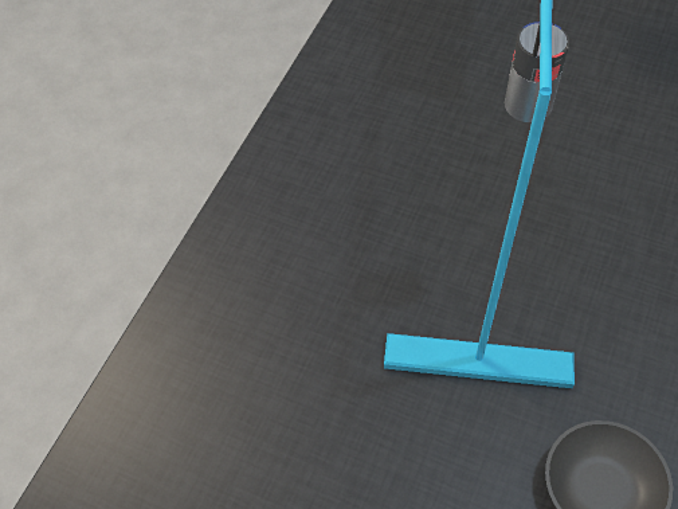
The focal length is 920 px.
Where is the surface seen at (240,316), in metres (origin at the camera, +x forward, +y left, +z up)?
(0.824, 0.088, -0.055)

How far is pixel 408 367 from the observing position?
783 mm

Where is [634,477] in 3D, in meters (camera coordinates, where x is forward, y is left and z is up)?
(0.733, -0.235, -0.177)

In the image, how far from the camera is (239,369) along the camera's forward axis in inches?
31.29

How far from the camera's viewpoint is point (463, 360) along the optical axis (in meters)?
0.783

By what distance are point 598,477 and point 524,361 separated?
4.34 inches

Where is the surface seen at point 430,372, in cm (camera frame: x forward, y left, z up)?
(78.7, -7.8, -10.1)

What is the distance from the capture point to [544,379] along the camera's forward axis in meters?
0.773

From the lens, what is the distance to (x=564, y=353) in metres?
0.784

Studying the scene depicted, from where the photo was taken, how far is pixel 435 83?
3.181ft

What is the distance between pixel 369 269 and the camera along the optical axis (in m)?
0.848

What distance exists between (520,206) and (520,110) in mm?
73

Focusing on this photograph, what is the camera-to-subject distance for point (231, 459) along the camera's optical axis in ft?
2.464

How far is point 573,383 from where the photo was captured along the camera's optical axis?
77.1cm

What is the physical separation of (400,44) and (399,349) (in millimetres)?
375
